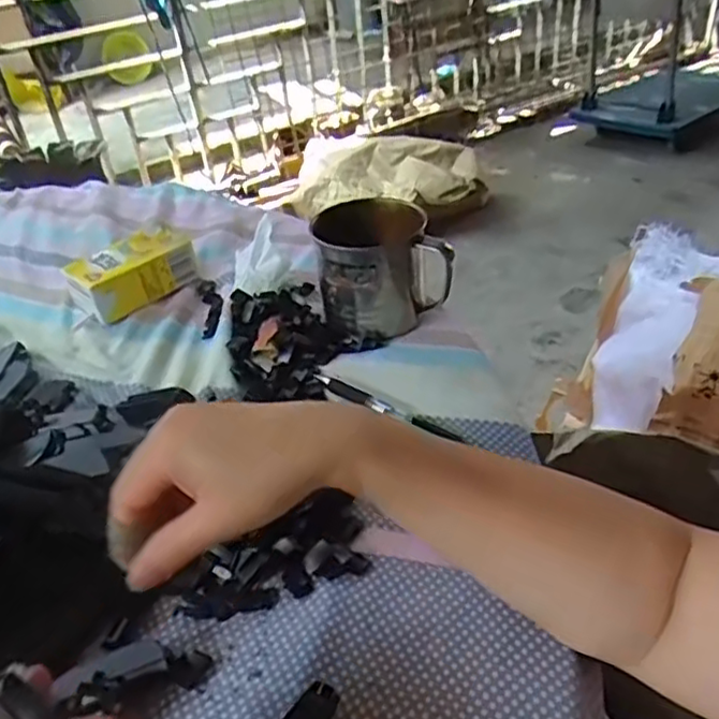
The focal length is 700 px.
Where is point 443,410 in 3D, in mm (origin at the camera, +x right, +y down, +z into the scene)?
(60, 37, 502)

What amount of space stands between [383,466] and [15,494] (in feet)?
0.72

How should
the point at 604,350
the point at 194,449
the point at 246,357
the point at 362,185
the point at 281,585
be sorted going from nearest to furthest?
the point at 194,449 < the point at 281,585 < the point at 246,357 < the point at 604,350 < the point at 362,185

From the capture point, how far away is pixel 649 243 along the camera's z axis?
120.9 centimetres

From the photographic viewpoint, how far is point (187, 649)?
37.3cm

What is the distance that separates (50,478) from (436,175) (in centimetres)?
227.5

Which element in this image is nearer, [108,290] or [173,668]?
[173,668]

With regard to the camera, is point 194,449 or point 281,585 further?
point 281,585

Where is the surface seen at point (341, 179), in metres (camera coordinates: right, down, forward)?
(-0.064, -0.651, 2.533)

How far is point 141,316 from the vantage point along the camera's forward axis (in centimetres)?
64.9

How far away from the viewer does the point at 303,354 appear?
1.865ft

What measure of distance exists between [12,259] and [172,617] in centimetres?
53.3

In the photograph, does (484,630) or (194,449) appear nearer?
(194,449)

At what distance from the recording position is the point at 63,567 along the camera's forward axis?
0.39 meters

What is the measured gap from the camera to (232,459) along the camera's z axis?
0.30 m

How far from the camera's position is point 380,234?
58.4cm

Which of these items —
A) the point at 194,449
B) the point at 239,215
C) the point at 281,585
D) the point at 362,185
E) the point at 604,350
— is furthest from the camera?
the point at 362,185

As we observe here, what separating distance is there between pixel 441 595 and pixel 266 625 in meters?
0.10

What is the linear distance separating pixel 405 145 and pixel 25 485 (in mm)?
2427

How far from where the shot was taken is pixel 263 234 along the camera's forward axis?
633 millimetres

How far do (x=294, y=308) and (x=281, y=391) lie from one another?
0.11 meters

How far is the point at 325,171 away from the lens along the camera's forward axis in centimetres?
251.5

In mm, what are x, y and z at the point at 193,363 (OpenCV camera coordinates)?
(-135, 3, 569)
